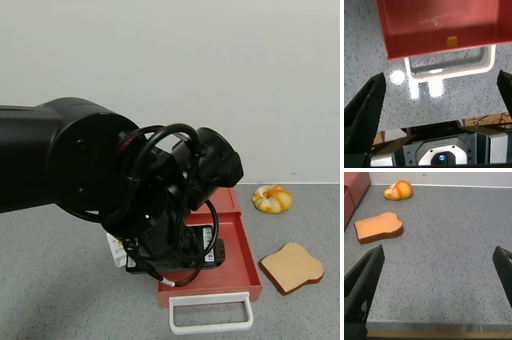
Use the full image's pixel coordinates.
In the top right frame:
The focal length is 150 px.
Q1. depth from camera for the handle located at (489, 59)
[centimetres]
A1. Approximately 25.5 cm.

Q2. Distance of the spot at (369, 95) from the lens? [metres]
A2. Around 0.090 m.

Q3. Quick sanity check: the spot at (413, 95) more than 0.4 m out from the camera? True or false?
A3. false

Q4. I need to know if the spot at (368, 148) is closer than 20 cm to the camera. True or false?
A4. true

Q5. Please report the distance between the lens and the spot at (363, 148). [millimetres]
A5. Looks like 78 mm.

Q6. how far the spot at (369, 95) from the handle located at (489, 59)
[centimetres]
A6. About 22.2 cm.

